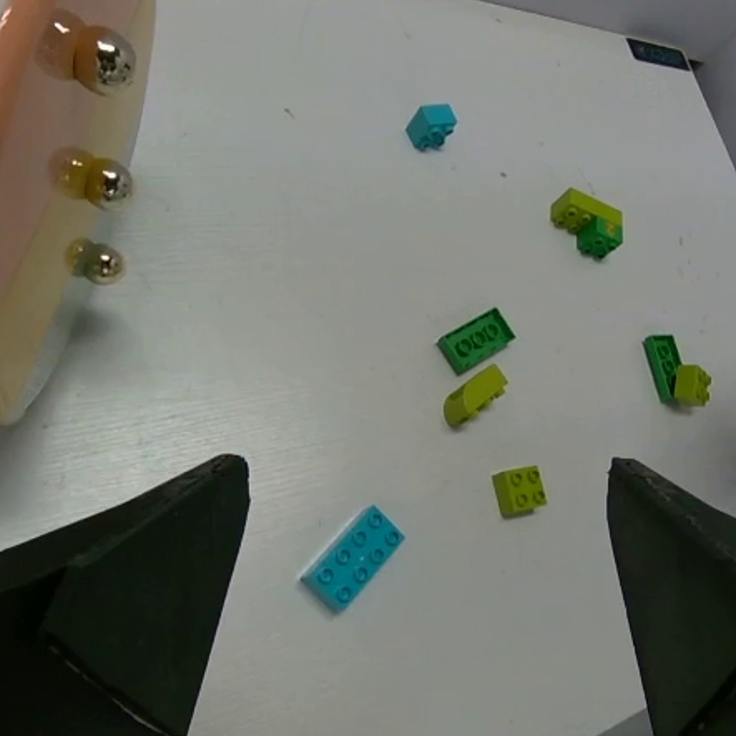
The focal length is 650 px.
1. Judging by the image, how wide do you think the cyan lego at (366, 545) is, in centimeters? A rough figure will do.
approx. 3 centimeters
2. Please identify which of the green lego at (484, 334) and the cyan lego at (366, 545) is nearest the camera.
the cyan lego
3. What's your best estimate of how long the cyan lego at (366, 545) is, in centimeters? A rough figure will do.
approx. 7 centimeters
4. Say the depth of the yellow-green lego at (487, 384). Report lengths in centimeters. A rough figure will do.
approx. 50 centimeters
